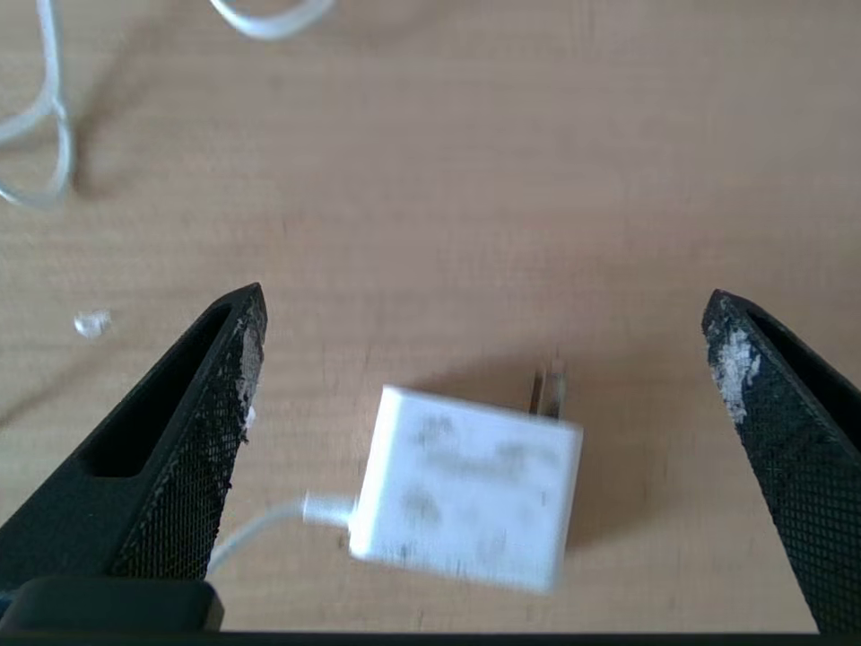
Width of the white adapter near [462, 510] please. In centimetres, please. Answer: My estimate is 5.1 cm.
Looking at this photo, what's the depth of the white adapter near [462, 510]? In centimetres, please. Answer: Close to 14.1 cm.
